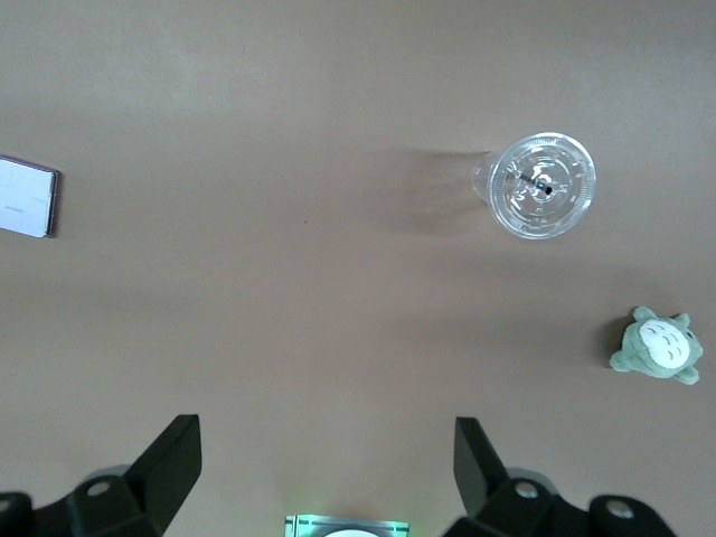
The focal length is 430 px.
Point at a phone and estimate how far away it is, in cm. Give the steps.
Position in the image: (27, 197)
Edge pixels: (23, 234), (30, 162)
Size in pixels = sqrt((30 - 23)^2 + (234 - 162)^2) = 72 px
Real size ≈ 8.8 cm
Distance = focal length * real size / size in pixels = 430 * 8.8 / 72 = 52.6 cm
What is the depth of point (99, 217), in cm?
54.4
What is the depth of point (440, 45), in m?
0.50
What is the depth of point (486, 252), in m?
0.56
